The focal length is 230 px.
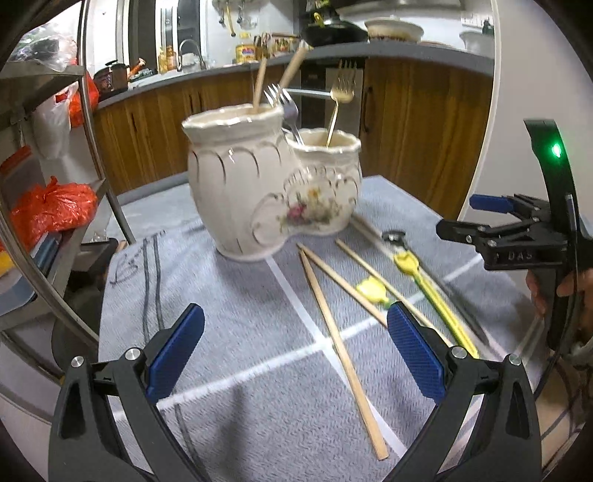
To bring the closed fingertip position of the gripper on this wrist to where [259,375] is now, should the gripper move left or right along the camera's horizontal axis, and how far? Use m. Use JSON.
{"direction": "left", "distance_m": 0.022}

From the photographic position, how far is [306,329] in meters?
0.163

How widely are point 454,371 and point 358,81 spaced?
0.745m

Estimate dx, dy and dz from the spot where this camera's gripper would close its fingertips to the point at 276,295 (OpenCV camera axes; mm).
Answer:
(-14, 9, 57)

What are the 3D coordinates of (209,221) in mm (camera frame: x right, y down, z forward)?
(-71, -18, 182)

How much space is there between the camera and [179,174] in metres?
1.424

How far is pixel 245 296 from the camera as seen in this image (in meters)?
0.186

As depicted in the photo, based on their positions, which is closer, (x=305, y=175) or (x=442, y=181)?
(x=305, y=175)

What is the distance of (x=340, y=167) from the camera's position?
193mm

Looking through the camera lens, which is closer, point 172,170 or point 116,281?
point 116,281

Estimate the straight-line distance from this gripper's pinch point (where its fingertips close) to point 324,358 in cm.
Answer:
5.3

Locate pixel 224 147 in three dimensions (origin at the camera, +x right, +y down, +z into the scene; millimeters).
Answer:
(-47, -66, 142)

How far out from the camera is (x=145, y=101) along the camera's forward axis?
99.1 cm

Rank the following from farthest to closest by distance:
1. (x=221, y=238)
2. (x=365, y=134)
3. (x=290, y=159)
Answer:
(x=365, y=134), (x=221, y=238), (x=290, y=159)

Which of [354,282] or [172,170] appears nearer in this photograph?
[354,282]

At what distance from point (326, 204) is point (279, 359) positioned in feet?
0.457

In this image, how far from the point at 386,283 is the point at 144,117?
5.187 feet

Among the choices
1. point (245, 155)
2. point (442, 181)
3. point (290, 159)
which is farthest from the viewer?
point (442, 181)

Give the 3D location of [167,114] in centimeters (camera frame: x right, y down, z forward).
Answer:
(-80.7, -82.8, 112.1)

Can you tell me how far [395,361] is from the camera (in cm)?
13.7

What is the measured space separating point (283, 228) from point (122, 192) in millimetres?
1641

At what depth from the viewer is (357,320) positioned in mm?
167

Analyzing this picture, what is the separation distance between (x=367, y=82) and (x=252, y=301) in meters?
0.669

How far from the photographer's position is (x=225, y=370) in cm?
13.6

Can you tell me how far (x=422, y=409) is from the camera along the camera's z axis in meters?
0.105

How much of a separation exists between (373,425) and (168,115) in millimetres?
1631

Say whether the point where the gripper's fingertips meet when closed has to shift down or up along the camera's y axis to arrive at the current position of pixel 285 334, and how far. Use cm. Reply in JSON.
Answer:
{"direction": "down", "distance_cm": 3.3}
